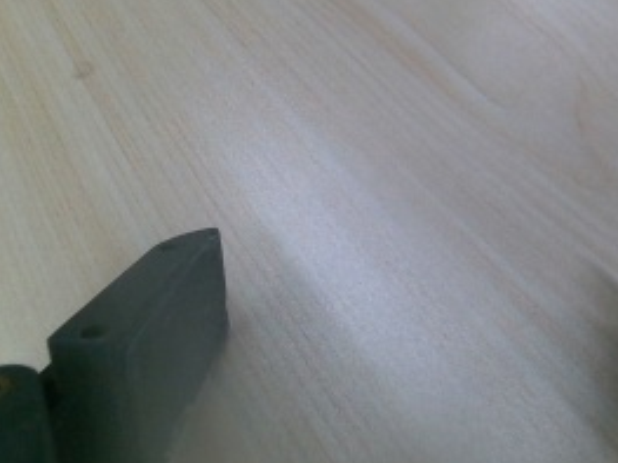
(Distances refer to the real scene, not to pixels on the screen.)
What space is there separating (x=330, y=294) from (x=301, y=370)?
0.02 meters

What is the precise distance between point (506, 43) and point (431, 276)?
0.07m

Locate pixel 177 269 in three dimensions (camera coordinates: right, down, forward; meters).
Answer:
(-0.019, 0.005, 0.079)

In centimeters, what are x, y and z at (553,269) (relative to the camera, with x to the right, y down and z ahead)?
(5.2, 0.8, 10.2)

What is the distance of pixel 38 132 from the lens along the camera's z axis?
0.459 ft

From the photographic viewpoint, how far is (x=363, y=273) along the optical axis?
0.355ft

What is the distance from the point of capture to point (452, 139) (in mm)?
121

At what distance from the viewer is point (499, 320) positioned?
9.9cm

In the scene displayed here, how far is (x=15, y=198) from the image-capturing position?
13.0cm

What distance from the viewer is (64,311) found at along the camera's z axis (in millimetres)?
115

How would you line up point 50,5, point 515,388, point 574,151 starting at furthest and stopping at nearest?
point 50,5 > point 574,151 > point 515,388

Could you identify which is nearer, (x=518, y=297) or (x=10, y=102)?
(x=518, y=297)

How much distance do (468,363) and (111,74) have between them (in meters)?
0.12

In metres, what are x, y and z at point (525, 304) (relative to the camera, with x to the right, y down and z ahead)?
(0.044, 0.015, 0.100)

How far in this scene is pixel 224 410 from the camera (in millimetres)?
99

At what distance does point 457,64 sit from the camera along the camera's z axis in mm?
133

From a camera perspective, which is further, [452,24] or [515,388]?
[452,24]

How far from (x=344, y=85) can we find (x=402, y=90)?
0.61 inches

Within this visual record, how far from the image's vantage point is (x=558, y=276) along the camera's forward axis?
0.333 ft

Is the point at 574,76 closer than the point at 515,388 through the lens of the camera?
No

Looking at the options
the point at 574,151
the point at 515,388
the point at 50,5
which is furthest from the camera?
the point at 50,5

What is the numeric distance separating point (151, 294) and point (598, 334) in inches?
3.24

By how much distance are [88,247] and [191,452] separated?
52 mm
